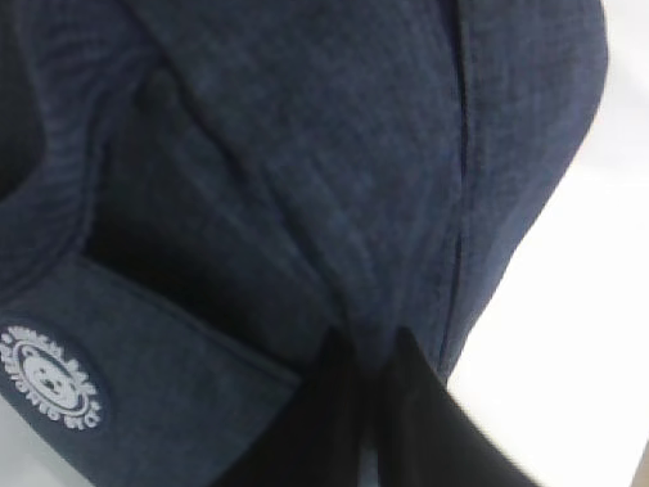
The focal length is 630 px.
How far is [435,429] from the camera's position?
8.3 cm

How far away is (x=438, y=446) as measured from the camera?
7.9 cm

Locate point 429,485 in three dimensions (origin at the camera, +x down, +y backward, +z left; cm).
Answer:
(2.6, -7.1, -1.2)

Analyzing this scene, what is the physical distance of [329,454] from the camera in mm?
79

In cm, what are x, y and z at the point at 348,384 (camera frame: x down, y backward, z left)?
(2.1, -9.5, -0.4)

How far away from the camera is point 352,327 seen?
108 mm

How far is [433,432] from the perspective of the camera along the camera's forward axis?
8.3 cm

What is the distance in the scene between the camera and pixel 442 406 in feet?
0.290

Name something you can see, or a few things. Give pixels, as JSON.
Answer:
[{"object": "round white logo", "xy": [50, 379]}]

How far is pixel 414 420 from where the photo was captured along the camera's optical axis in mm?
85

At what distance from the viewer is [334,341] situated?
10.9 cm
